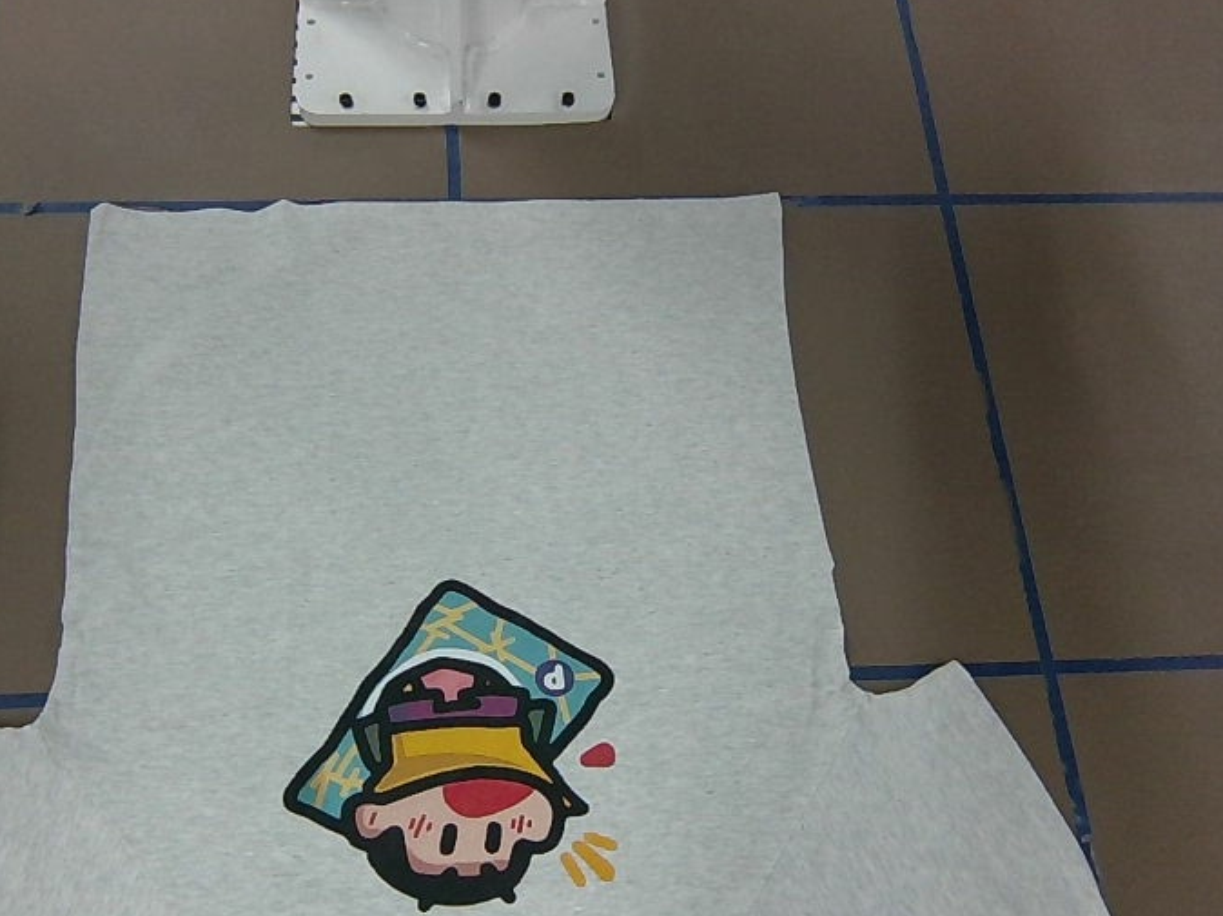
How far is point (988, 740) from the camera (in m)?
0.83
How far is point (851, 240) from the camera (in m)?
1.01
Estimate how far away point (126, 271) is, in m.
0.96
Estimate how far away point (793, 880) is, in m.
0.79
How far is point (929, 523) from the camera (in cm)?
90.0
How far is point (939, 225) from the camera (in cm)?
101.4
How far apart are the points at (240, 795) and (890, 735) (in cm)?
42.2
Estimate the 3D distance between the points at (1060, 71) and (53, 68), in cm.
85.5
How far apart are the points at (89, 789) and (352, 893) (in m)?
0.18
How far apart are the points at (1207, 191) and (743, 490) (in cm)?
50.2
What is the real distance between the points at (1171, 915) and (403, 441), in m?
0.59
